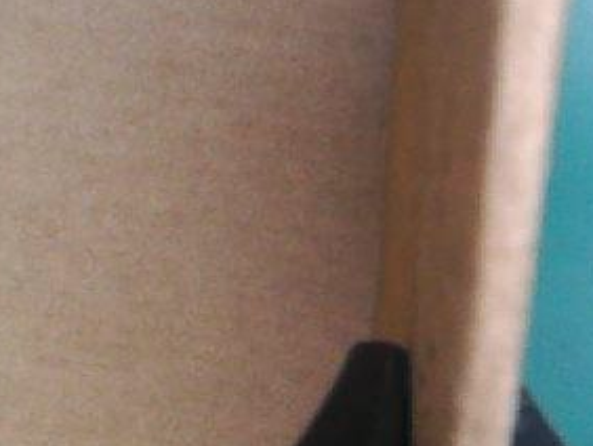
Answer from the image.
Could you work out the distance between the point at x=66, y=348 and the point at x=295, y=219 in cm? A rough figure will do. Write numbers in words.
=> Five centimetres
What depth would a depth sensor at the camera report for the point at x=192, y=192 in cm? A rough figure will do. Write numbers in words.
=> Seventeen centimetres
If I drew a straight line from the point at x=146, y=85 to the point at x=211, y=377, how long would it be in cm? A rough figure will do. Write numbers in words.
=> Five centimetres
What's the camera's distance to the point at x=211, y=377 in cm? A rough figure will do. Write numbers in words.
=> Eighteen centimetres
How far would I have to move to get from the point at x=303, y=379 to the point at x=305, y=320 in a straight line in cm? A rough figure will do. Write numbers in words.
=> One centimetre
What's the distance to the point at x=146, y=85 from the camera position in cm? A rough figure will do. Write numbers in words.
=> Seventeen centimetres
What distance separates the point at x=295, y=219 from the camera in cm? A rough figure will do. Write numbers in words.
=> Seventeen centimetres
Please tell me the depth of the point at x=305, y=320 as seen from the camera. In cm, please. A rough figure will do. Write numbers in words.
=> Eighteen centimetres
